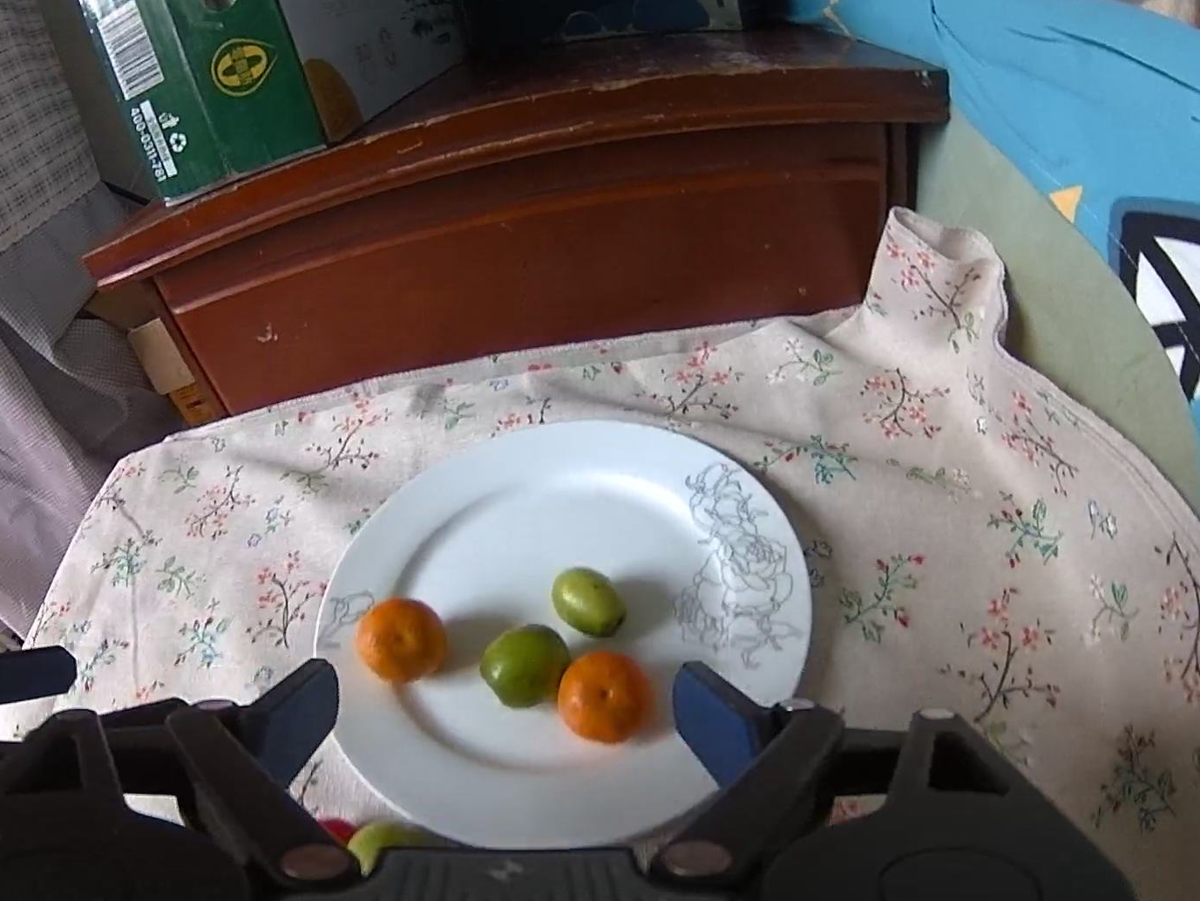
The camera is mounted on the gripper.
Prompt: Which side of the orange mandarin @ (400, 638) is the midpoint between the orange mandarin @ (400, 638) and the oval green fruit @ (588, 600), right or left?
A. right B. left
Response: A

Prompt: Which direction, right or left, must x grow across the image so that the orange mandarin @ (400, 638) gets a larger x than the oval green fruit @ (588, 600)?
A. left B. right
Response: A

